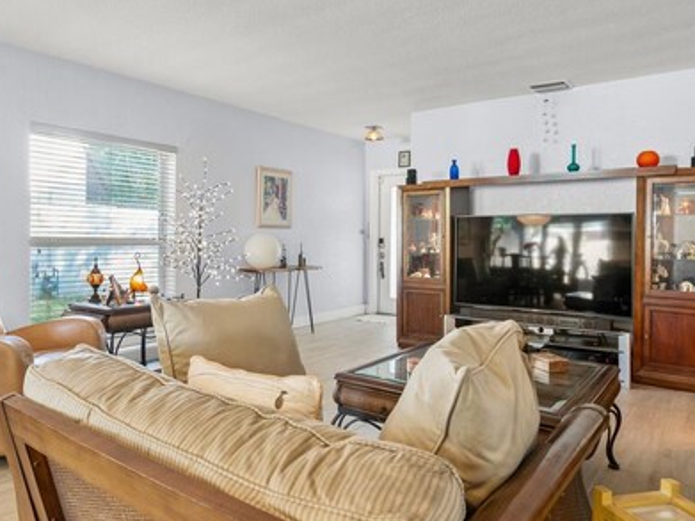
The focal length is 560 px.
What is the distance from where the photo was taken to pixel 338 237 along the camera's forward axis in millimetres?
7103

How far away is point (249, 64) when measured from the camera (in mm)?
4173

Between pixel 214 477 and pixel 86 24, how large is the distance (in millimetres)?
3419

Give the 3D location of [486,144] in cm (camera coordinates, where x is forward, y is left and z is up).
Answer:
(536, -130, 110)

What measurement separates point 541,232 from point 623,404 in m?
1.50

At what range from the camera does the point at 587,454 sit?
116cm

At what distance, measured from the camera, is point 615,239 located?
14.5 ft

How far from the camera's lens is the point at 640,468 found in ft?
9.00

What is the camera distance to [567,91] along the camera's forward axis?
16.1 feet

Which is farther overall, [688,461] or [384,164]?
[384,164]

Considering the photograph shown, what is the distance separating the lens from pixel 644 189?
14.0 feet

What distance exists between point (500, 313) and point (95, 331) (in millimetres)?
3258

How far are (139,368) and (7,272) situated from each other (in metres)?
3.35

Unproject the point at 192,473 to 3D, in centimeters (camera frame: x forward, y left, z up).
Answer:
(82, 22, -31)

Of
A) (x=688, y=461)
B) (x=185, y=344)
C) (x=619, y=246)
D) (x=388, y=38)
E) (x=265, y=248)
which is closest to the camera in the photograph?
(x=185, y=344)

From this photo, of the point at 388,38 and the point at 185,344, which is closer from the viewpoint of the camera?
the point at 185,344

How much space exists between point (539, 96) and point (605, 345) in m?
2.23

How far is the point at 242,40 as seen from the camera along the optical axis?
3.65 meters

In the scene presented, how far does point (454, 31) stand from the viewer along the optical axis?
354 centimetres

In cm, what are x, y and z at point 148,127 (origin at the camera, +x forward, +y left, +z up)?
(470, 172, 115)

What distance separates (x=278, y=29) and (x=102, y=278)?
2192mm

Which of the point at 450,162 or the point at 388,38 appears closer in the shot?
the point at 388,38

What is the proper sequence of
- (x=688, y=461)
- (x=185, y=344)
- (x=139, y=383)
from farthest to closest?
(x=688, y=461)
(x=185, y=344)
(x=139, y=383)
